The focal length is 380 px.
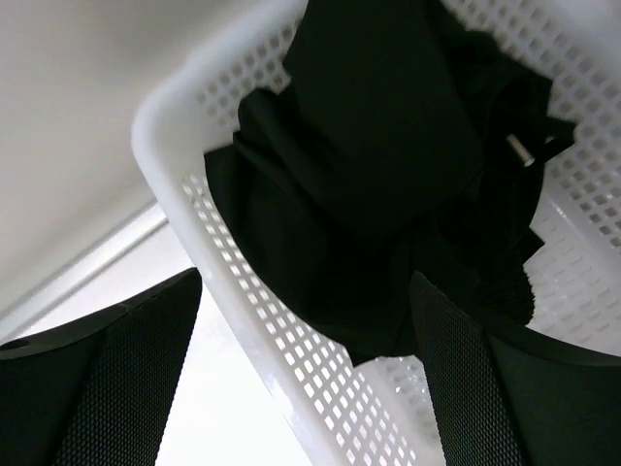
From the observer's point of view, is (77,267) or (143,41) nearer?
(143,41)

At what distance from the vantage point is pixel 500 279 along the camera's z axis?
217 millimetres

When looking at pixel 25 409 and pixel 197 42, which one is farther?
pixel 197 42

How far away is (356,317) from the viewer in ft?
0.681

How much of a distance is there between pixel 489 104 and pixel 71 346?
194mm

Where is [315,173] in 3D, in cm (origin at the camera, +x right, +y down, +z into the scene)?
(-0.2, -3.1, 20.5)

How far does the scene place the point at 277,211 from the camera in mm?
238

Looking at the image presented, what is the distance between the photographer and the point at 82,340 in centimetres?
8.1

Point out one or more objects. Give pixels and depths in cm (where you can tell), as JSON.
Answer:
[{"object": "shorts", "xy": [388, 165], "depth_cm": 19.0}, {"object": "white mesh basket", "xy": [243, 320]}]

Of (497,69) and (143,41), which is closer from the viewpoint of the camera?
(497,69)

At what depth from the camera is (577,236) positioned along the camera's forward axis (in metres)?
0.291

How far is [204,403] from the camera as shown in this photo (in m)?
0.321

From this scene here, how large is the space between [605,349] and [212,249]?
290mm

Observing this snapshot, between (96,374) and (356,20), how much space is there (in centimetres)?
19.8

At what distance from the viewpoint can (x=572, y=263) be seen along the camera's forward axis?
0.289 meters

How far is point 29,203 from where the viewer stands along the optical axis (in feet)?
0.899

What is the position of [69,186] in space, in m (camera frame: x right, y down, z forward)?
(-0.190, -0.033, 0.286)

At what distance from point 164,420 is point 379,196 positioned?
0.135 m
